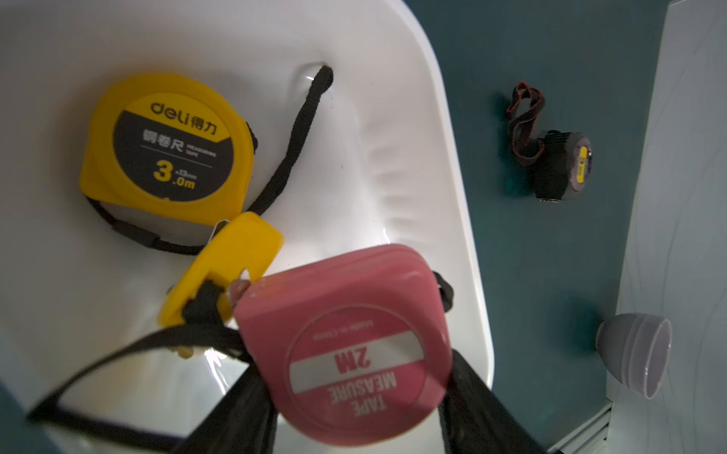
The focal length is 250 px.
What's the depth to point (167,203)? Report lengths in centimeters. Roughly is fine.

10

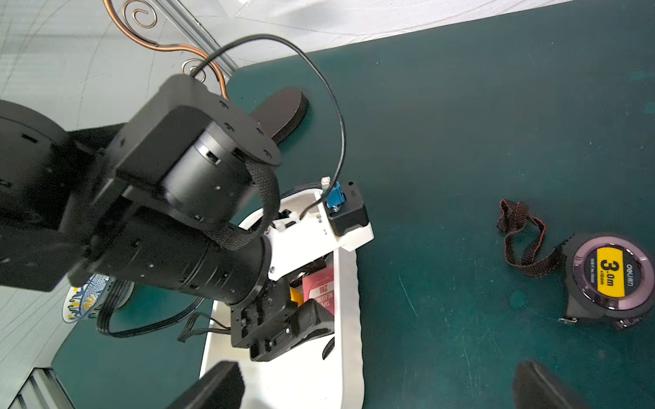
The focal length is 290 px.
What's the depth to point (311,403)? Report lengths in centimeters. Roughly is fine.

30

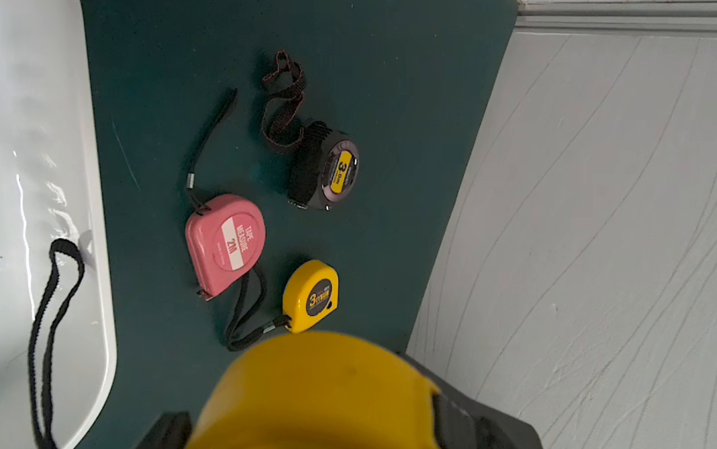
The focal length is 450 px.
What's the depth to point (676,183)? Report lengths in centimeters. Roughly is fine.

57

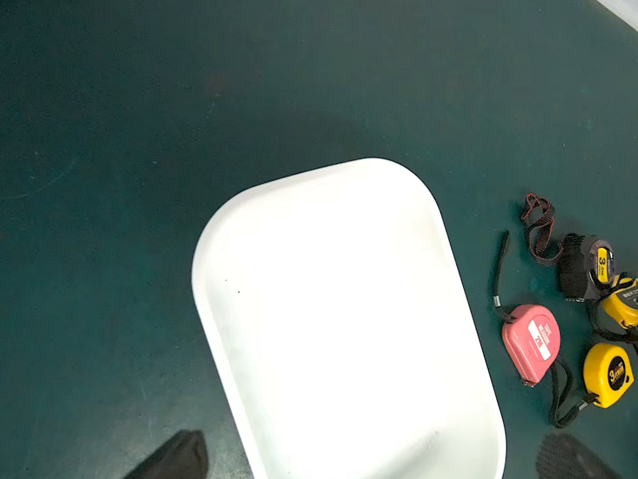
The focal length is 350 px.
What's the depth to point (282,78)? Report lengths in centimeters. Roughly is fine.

29

